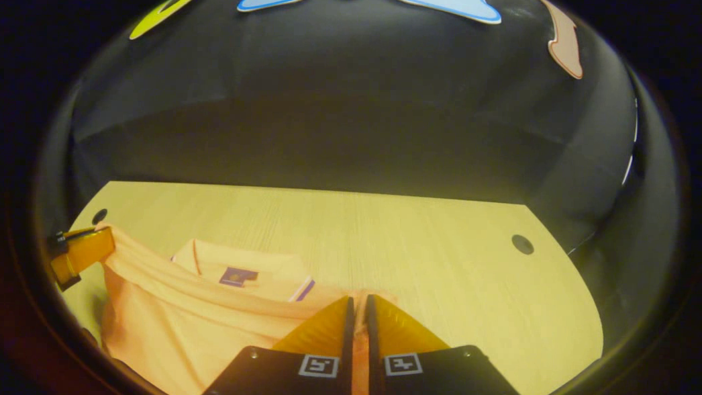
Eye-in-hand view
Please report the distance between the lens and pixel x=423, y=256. approx. 0.259 m
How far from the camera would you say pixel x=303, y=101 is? approx. 0.250 m
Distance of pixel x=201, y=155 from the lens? approx. 0.290 m
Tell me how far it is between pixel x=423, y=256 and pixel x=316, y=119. approx. 0.252 m
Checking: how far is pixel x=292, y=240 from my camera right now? approx. 0.260 m
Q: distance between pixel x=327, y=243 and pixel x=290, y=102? approx. 0.215 m
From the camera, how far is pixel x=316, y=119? approx. 0.271 m
